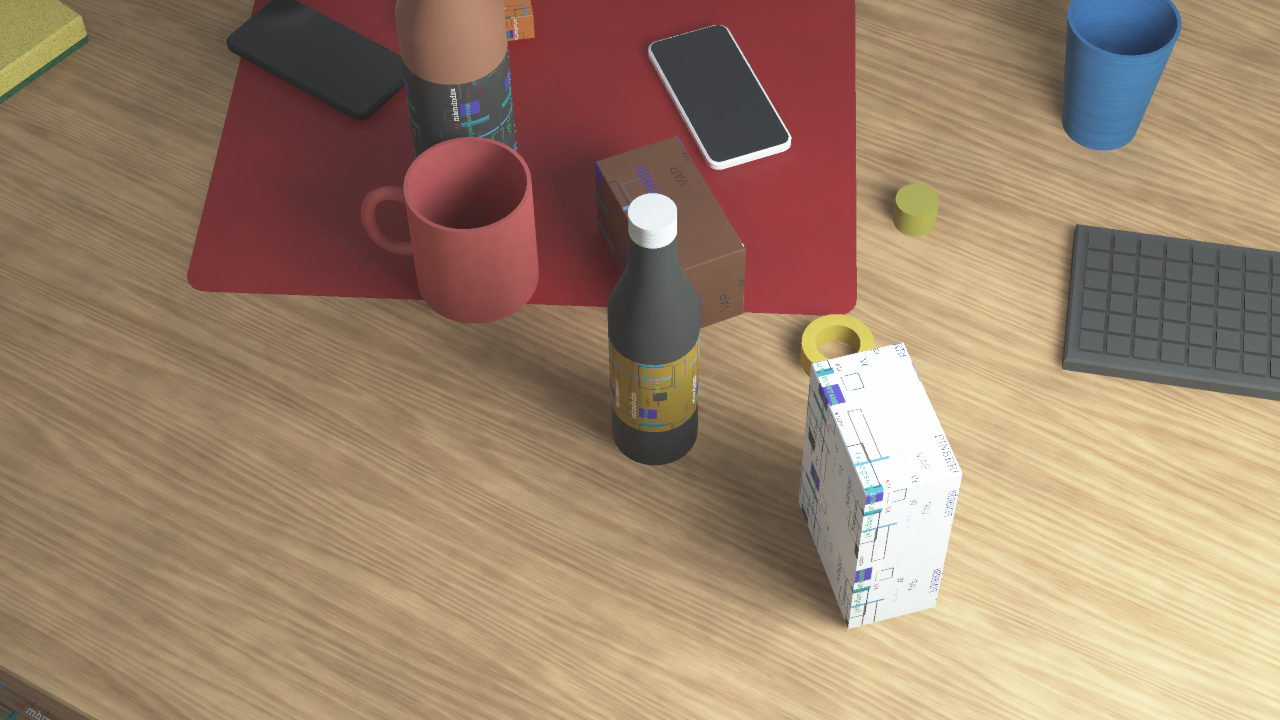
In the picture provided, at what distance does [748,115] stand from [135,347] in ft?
1.640

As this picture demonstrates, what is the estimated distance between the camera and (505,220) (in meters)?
1.423

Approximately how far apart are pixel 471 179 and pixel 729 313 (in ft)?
0.696

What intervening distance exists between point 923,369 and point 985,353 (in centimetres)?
4.8

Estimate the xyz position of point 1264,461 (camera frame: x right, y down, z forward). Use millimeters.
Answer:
(430, 70, 1418)

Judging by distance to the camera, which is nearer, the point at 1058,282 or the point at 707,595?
the point at 707,595

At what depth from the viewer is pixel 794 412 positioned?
1447 millimetres

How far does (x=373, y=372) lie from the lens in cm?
147.3

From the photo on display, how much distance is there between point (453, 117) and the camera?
4.794 feet

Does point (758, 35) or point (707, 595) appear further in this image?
point (758, 35)

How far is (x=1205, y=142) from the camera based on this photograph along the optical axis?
159.8 centimetres

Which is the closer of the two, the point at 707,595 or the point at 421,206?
the point at 707,595

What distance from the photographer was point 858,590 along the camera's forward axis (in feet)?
4.279

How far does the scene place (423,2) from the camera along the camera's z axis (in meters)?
1.395

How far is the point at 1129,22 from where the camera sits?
1569mm

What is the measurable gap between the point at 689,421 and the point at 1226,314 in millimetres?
400

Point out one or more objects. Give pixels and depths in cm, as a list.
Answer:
- box (877, 484): 122.1 cm
- bottle (654, 341): 131.1 cm

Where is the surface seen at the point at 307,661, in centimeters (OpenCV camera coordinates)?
(-21.5, 19.5, 133.3)
